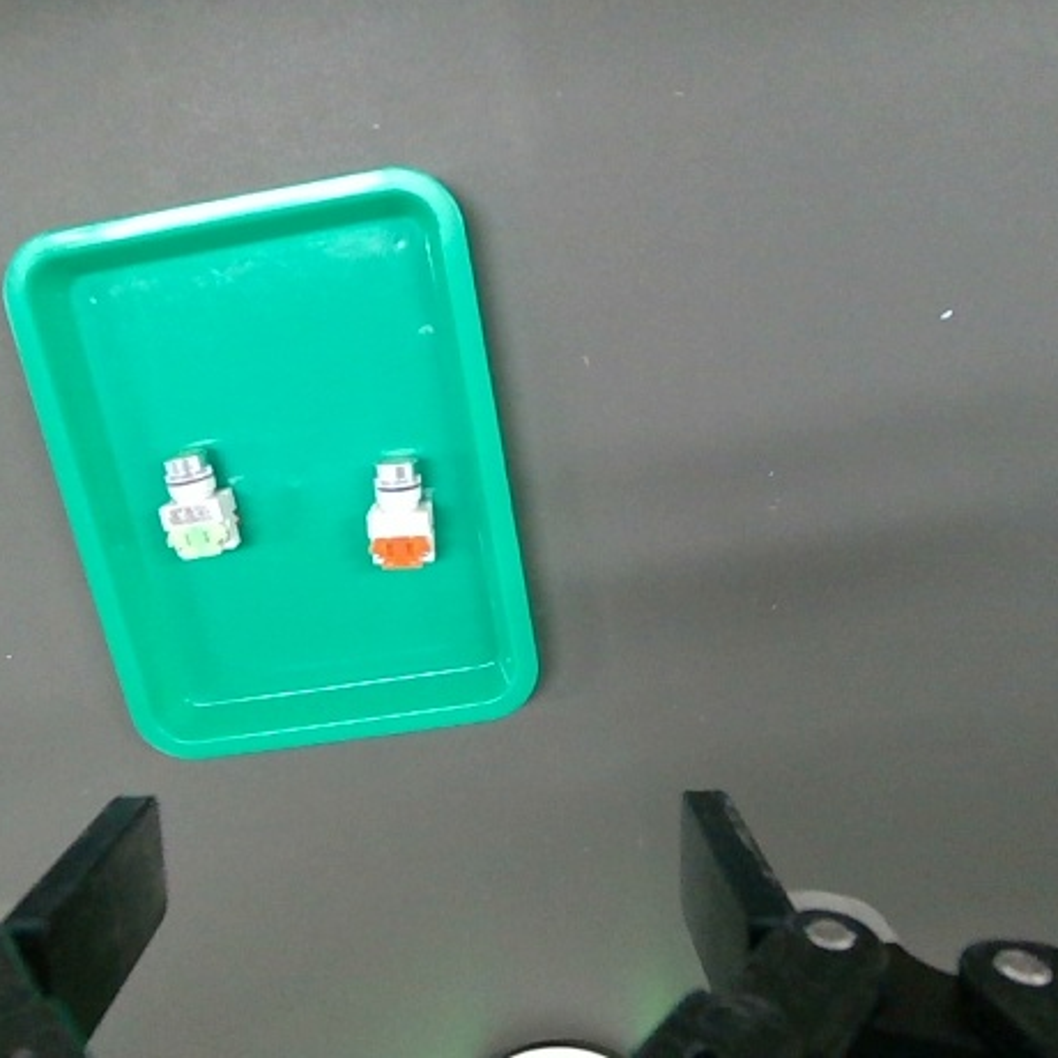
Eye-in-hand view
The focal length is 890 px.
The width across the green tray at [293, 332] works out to 26 cm.
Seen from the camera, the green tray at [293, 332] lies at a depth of 53 cm.
